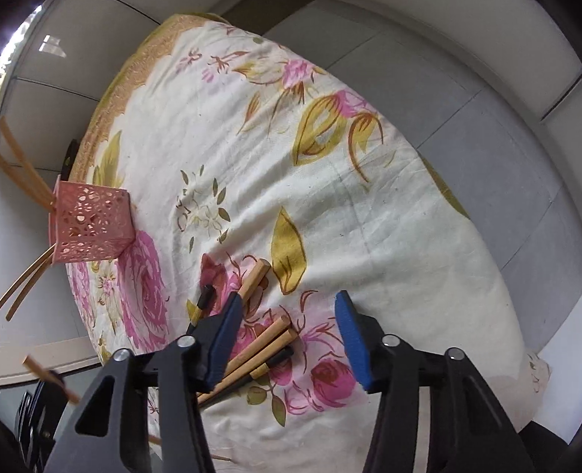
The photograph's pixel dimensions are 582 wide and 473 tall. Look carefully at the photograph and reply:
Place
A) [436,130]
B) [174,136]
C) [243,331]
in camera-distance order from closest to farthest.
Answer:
[243,331]
[174,136]
[436,130]

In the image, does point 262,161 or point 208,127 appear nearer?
point 262,161

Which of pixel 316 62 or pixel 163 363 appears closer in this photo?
pixel 163 363

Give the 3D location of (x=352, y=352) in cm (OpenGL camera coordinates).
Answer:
(2.6, -4.7, -8.4)

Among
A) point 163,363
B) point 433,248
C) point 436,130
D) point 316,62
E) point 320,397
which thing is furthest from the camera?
point 316,62

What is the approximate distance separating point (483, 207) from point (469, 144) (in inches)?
5.18

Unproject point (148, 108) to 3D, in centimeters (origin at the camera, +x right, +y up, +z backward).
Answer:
(-18.4, 16.8, -22.3)

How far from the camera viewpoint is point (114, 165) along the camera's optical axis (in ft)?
0.831

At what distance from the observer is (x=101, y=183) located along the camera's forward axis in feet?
0.887

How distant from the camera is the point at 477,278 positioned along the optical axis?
3.72 inches

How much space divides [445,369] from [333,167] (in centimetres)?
11.7

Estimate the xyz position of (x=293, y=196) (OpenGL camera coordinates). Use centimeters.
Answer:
(0.1, 2.5, -13.9)

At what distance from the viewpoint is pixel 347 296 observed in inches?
4.51

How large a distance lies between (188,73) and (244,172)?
169mm

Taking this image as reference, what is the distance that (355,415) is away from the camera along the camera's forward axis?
0.118 meters

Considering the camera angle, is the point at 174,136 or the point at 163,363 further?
the point at 174,136

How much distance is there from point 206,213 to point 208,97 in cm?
11.5

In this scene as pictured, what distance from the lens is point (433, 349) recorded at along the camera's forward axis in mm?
102

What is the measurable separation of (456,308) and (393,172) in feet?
0.278

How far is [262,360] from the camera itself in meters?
0.143

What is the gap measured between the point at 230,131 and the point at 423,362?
18.9 centimetres

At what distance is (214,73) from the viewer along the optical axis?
178mm

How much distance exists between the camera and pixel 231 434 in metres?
0.162
